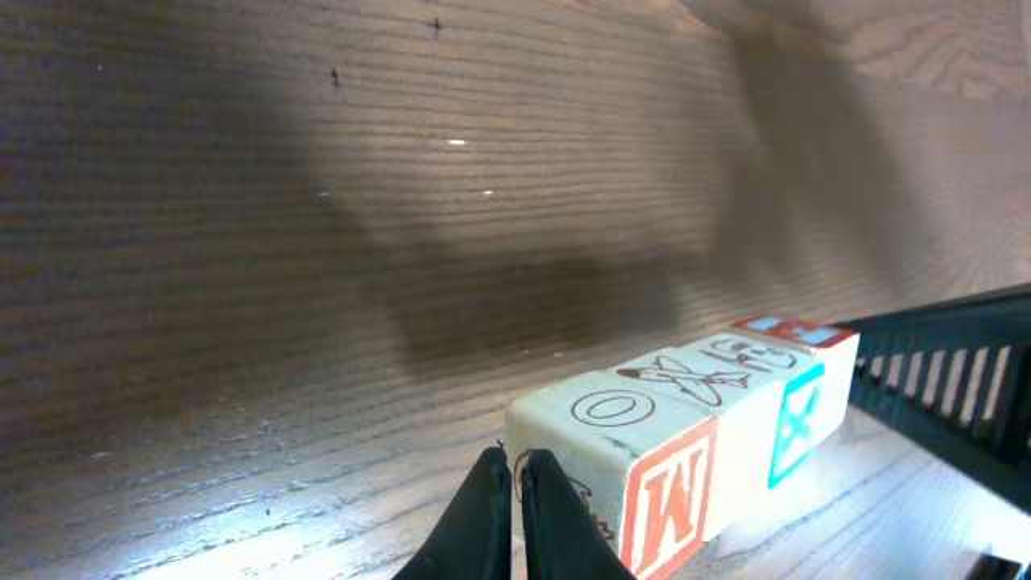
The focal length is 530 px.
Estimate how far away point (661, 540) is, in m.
0.099
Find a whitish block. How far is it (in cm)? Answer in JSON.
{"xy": [656, 426], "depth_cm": 9.9}
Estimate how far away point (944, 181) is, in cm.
42.8
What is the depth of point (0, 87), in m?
0.101
